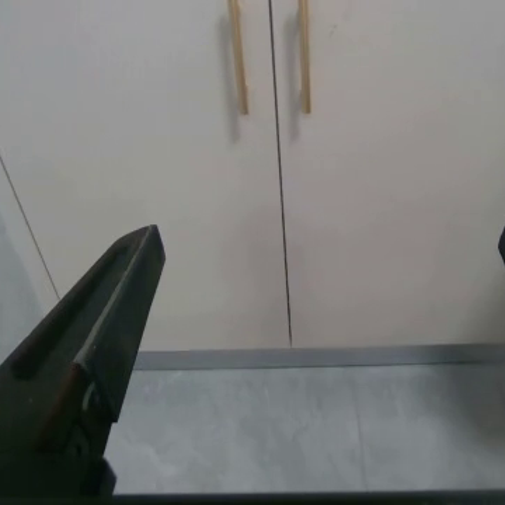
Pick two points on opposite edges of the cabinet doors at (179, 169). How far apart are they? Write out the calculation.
True size ~ 37.6 cm
Endpoints: (10, 180), (278, 164)
Size in pixels = sqrt((278 - 10)**2 + (180 - 164)**2) = 268 px
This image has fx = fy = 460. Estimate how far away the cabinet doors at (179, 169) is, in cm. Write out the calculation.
Depth = focal length * true size / size in pixels = 460 * 37.6 / 268 = 64.5 cm
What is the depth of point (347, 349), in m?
0.894
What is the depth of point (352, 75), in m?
0.551
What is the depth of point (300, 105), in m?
0.575
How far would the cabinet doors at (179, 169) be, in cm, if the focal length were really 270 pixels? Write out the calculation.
Depth = focal length * true size / size in pixels = 270 * 37.6 / 268 = 37.9 cm
